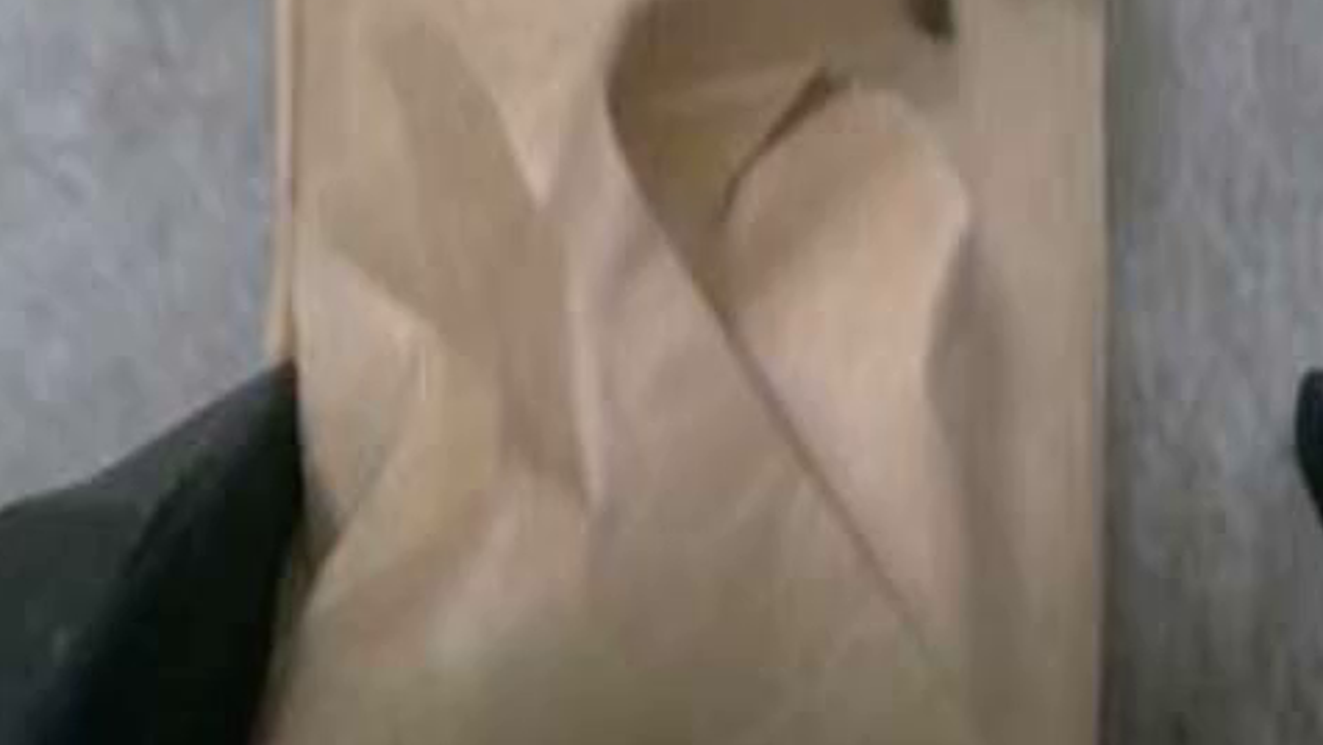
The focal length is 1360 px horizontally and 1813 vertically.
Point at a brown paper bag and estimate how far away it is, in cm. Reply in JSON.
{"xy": [693, 398], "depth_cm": 10.0}
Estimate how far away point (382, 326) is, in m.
0.116
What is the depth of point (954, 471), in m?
0.106
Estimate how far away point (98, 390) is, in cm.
14.2
